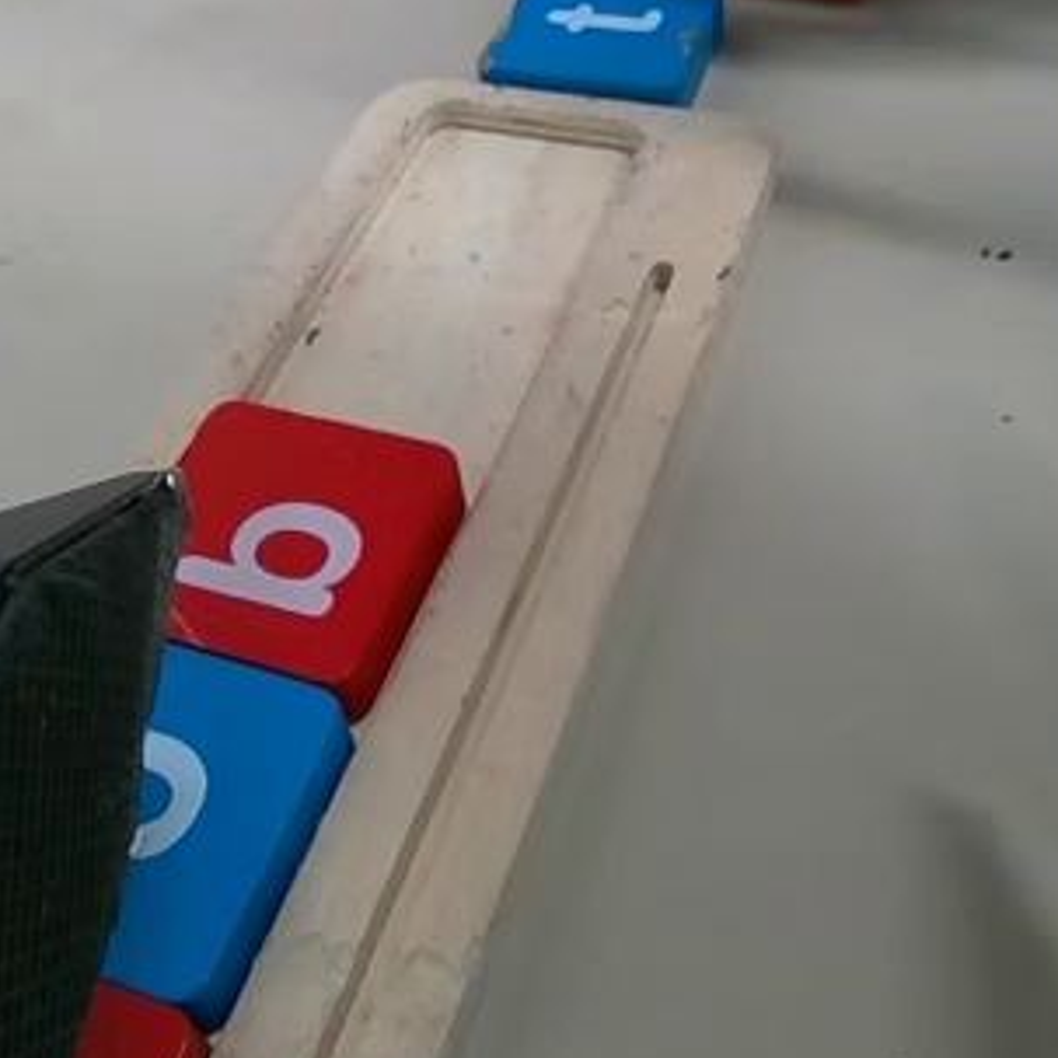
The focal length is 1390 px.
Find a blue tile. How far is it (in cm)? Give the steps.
Pixel: (246, 755)
Edge pixels: (172, 1003), (267, 671)
Apparent size = sqrt((267 - 172)^2 + (1003 - 671)^2) = 345 px
Physical size: about 3.1 cm
Distance from the camera = focal length * physical size / apparent size = 1390 * 3.1 / 345 = 12.5 cm
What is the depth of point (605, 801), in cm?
13.2
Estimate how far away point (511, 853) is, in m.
0.127
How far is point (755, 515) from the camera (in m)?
0.154
